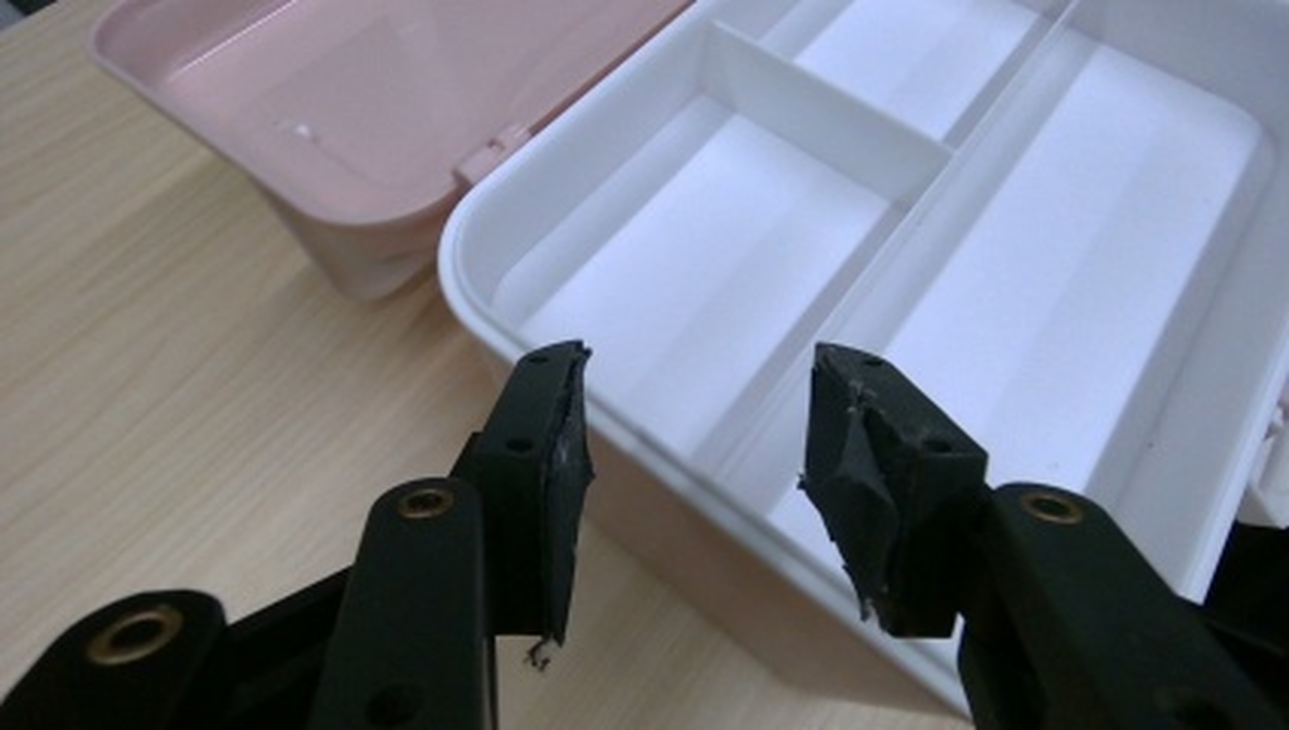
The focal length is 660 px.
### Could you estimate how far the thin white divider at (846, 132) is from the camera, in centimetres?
The thin white divider at (846, 132) sits about 18.0 centimetres away.

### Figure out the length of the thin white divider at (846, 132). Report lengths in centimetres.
7.0 centimetres.

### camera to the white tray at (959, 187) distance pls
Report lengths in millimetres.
Roughly 189 millimetres from the viewpoint.

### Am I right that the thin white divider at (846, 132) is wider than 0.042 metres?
No.

